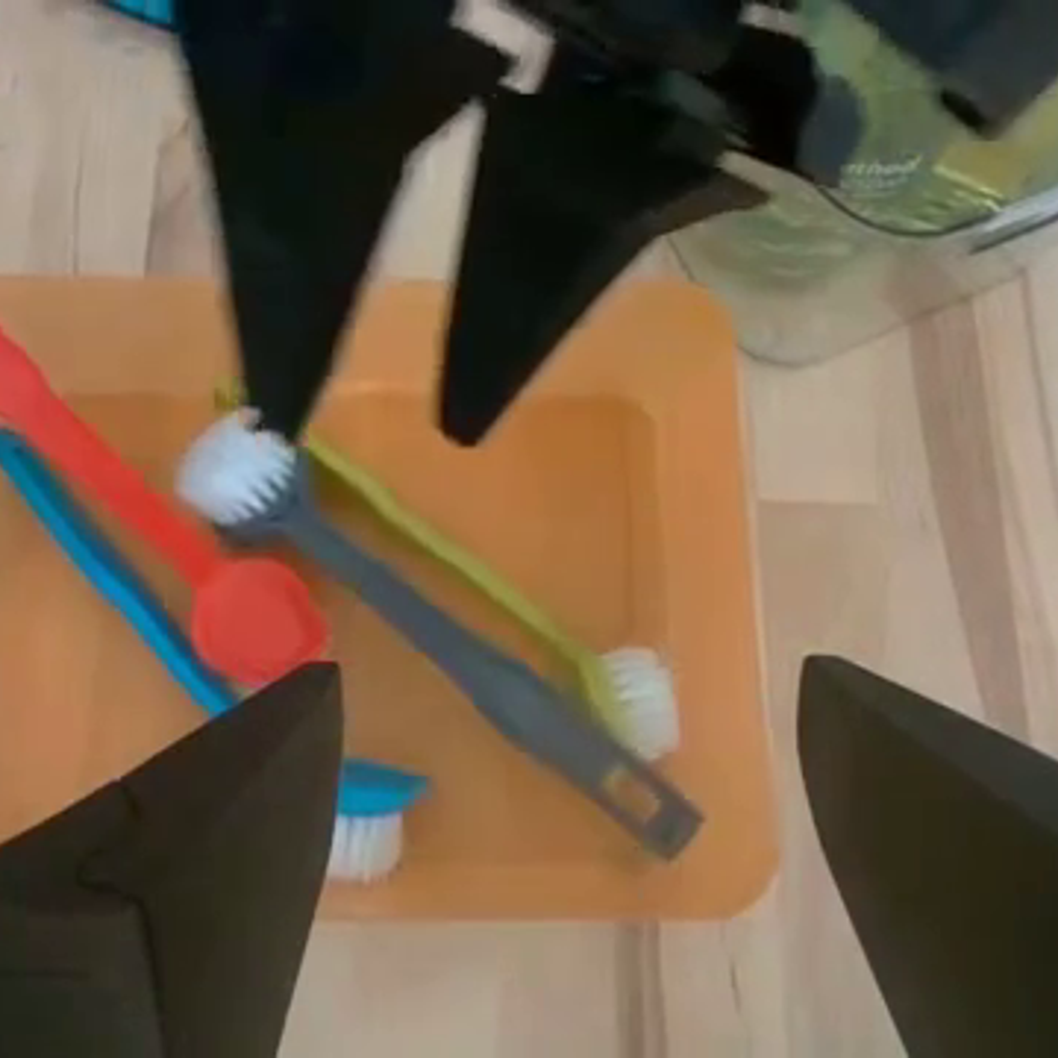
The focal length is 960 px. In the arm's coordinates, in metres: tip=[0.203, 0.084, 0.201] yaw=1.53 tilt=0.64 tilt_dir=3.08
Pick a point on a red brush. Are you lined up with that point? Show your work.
Red brush: at (27, 380)
Where the gripper would land if lowered vertically: (509, 771)
Gap right in the picture ≈ -0.147 m
Gap up in the picture ≈ 0.110 m
Picture right, in the arm's axes = (cos(yaw), sin(yaw)) = (cos(1.53), sin(1.53)) = (0.041, 0.999)
Picture up, in the arm's axes = (-sin(yaw), cos(yaw)) = (-0.999, 0.041)
Move = gap right × picture right + gap up × picture up = -0.147 × (0.041, 0.999) + 0.110 × (-0.999, 0.041) = (-0.116, -0.142) m
Target = tip + move = (0.203, 0.084) + (-0.116, -0.142) = (0.087, -0.058) m
Length of the move = √((-0.116)² + (-0.142)²) = 0.183 m
Lined up (within 0.02 m)? 0.183 ≥ 0.02, so no
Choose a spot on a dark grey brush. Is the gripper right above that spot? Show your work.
Dark grey brush: at (439, 633)
Where the gripper would land if lowered vertically: (509, 771)
Gap right in the picture ≈ -0.024 m
Gap up in the picture ≈ 0.043 m
Picture right, in the arm's axes = (cos(yaw), sin(yaw)) = (cos(1.53), sin(1.53)) = (0.041, 0.999)
Picture up, in the arm's axes = (-sin(yaw), cos(yaw)) = (-0.999, 0.041)
Move = gap right × picture right + gap up × picture up = -0.024 × (0.041, 0.999) + 0.043 × (-0.999, 0.041) = (-0.044, -0.022) m
Target = tip + move = (0.203, 0.084) + (-0.044, -0.022) = (0.159, 0.062) m
Length of the move = √((-0.044)² + (-0.022)²) = 0.049 m
Lined up (within 0.02 m)? 0.049 ≥ 0.02, so no
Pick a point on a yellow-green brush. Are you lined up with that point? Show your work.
Yellow-green brush: at (589, 677)
Where the gripper would land if lowered vertically: (509, 771)
Gap right in the picture ≈ 0.025 m
Gap up in the picture ≈ 0.029 m
Picture right, in the arm's axes = (cos(yaw), sin(yaw)) = (cos(1.53), sin(1.53)) = (0.041, 0.999)
Picture up, in the arm's axes = (-sin(yaw), cos(yaw)) = (-0.999, 0.041)
Move = gap right × picture right + gap up × picture up = 0.025 × (0.041, 0.999) + 0.029 × (-0.999, 0.041) = (-0.028, 0.026) m
Target = tip + move = (0.203, 0.084) + (-0.028, 0.026) = (0.175, 0.110) m
Length of the move = √((-0.028)² + 0.026²) = 0.038 m
Lined up (within 0.02 m)? 0.038 ≥ 0.02, so no
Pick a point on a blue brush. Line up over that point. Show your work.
Blue brush: at (145, 633)
Where the gripper would land if lowered vertically: (509, 771)
Gap right in the picture ≈ -0.119 m
Gap up in the picture ≈ 0.041 m
Picture right, in the arm's axes = (cos(yaw), sin(yaw)) = (cos(1.53), sin(1.53)) = (0.041, 0.999)
Picture up, in the arm's axes = (-sin(yaw), cos(yaw)) = (-0.999, 0.041)
Move = gap right × picture right + gap up × picture up = -0.119 × (0.041, 0.999) + 0.041 × (-0.999, 0.041) = (-0.046, -0.117) m
Target = tip + move = (0.203, 0.084) + (-0.046, -0.117) = (0.157, -0.033) m
Length of the move = √((-0.046)² + (-0.117)²) = 0.126 m
Lined up already (within 0.02 m)? 0.126 ≥ 0.02, so no
